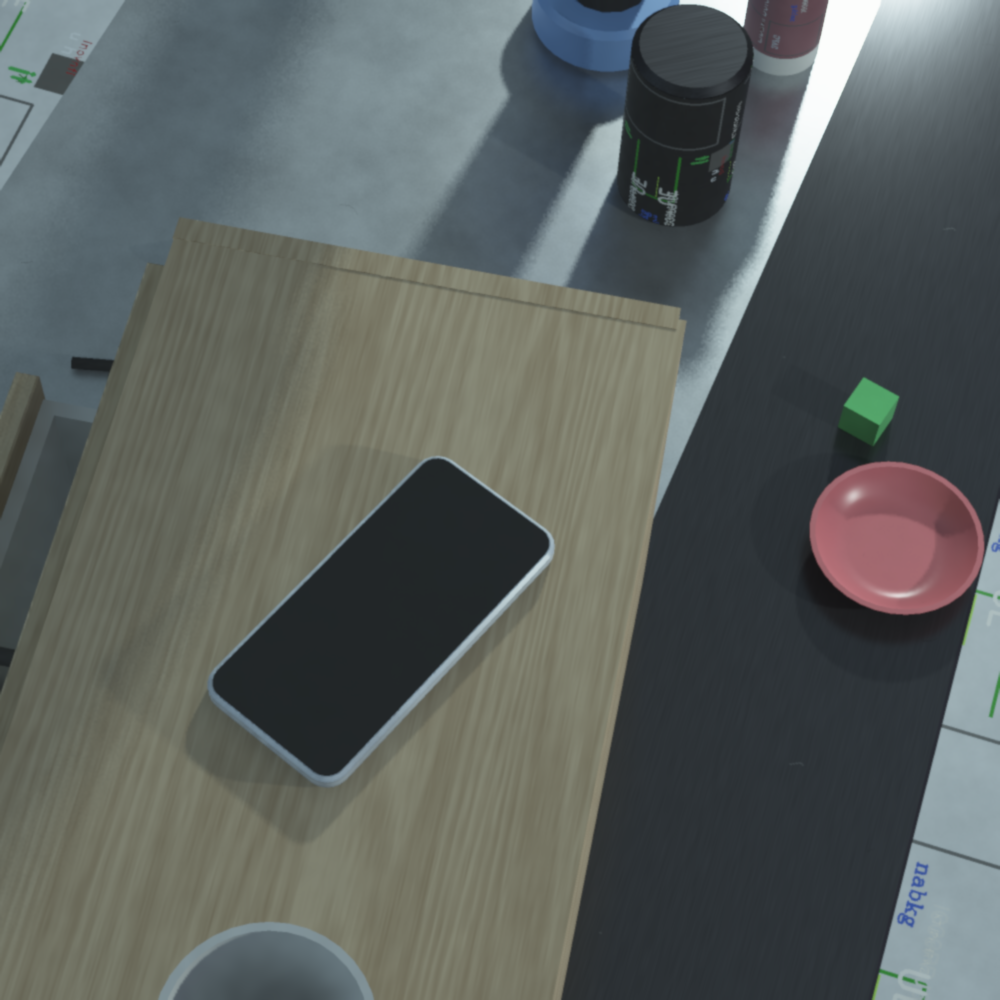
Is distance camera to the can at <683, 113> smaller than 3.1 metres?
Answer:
Yes
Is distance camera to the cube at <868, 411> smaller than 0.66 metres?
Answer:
No
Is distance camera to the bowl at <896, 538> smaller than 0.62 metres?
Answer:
No
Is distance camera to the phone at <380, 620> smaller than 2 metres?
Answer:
Yes
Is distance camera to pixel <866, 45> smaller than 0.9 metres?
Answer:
No
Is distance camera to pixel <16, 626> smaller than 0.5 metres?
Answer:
No
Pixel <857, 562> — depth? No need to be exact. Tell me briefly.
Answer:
The depth is 1.3 metres.
